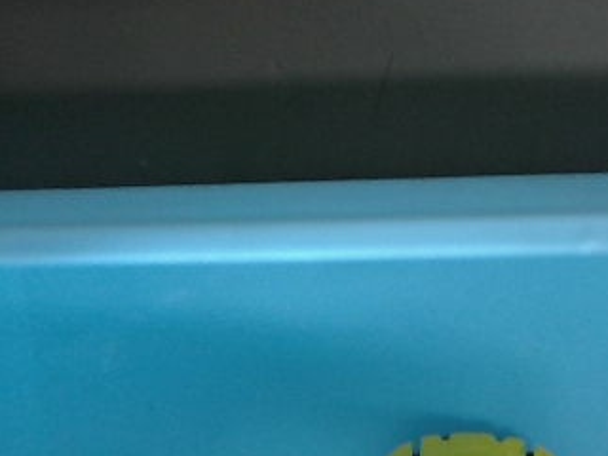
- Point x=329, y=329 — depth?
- 210 millimetres
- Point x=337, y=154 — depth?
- 203 millimetres
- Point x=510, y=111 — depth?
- 194 millimetres
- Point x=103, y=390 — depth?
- 223 millimetres
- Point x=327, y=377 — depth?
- 212 millimetres
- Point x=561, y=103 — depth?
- 192 millimetres
